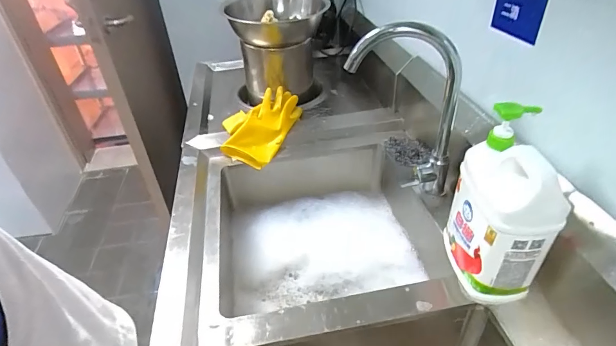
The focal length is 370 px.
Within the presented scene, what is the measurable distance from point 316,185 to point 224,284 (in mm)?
322

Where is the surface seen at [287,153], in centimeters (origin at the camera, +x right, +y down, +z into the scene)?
(-4.9, -4.6, 88.1)

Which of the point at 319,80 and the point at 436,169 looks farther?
the point at 319,80

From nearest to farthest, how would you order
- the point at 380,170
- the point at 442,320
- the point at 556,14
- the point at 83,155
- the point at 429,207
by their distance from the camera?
the point at 556,14 → the point at 442,320 → the point at 429,207 → the point at 380,170 → the point at 83,155

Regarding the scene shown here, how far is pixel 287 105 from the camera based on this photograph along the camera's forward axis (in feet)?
3.114

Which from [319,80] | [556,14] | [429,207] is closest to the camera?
[556,14]

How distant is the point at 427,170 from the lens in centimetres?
70.7

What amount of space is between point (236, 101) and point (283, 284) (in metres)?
0.635

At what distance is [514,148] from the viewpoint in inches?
17.81

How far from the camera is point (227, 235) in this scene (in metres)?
0.853

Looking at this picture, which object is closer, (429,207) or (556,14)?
(556,14)

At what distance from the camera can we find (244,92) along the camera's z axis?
45.15 inches

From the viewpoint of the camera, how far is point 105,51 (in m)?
1.139

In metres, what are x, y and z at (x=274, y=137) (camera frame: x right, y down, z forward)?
(-0.082, -0.086, 0.890)

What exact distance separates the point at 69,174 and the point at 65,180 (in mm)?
34

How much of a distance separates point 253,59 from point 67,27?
1.456 meters

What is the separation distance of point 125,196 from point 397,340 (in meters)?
1.624

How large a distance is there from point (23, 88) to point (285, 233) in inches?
59.70

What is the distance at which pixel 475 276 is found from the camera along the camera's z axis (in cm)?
50.5

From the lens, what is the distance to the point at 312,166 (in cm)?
89.7

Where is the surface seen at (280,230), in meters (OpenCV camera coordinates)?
(-0.064, 0.134, 0.852)

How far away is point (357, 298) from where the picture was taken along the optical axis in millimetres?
567

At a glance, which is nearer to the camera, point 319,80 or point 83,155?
point 319,80
